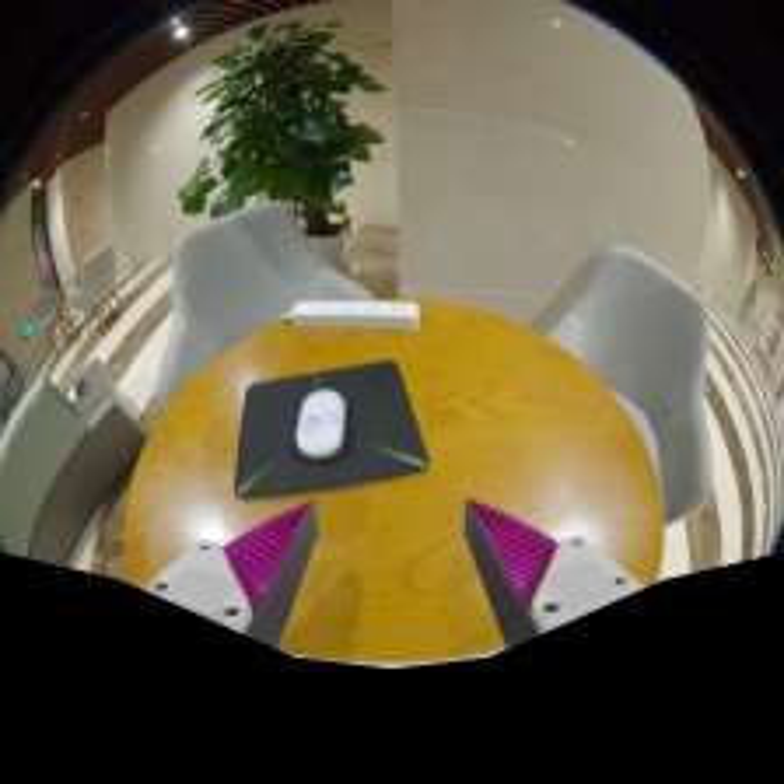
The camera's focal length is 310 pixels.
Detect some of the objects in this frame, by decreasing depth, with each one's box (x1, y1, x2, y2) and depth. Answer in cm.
gray chair: [154, 203, 371, 406], 94.9 cm
white power strip: [284, 301, 420, 332], 54.6 cm
black mouse pad: [234, 360, 427, 497], 39.8 cm
white computer mouse: [294, 388, 346, 458], 38.7 cm

